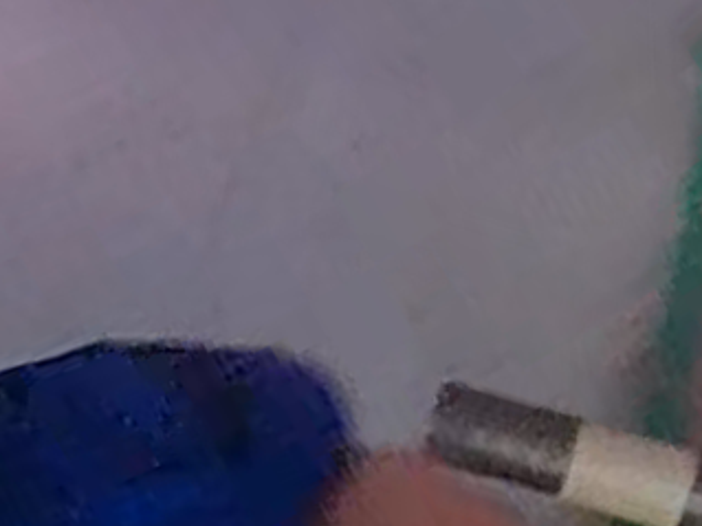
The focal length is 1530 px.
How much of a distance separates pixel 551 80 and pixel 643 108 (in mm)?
138

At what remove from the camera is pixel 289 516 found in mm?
324

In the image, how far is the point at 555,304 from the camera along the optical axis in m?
2.194

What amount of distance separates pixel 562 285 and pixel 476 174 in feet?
0.656

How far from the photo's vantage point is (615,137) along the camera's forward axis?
2106mm

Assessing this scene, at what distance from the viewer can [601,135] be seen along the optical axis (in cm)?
211.5

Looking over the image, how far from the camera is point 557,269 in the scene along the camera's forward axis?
218.9cm

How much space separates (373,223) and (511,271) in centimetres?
21.2

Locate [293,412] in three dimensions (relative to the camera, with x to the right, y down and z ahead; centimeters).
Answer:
(-1.3, 3.3, 34.2)

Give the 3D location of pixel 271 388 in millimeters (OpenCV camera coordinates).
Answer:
(-18, 28, 344)

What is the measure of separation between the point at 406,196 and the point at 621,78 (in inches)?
13.89

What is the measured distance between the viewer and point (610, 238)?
214.9 cm

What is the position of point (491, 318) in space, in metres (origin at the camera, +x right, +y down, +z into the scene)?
(0.207, 0.081, 2.232)

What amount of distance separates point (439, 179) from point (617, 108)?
0.914ft

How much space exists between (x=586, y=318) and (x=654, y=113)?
0.312 metres

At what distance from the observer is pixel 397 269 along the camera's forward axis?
2244 mm

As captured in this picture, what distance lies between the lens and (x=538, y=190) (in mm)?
2163

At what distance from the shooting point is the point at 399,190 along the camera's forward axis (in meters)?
2.206
